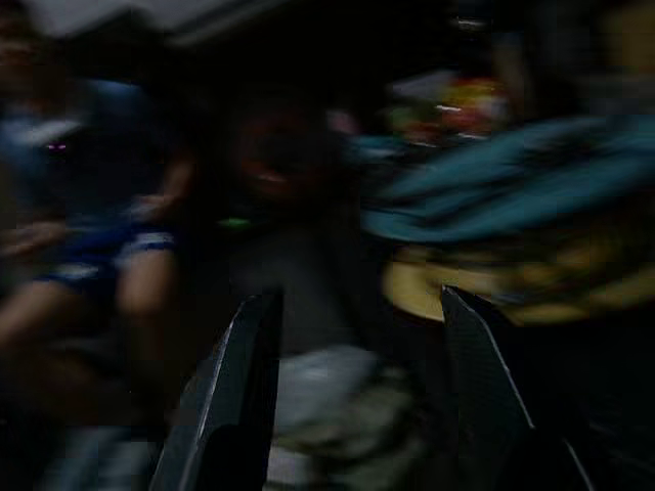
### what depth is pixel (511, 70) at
26.8 inches

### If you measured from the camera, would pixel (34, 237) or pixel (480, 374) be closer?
pixel (480, 374)

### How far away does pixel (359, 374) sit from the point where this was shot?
40.6 inches

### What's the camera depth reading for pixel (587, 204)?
10.2 inches

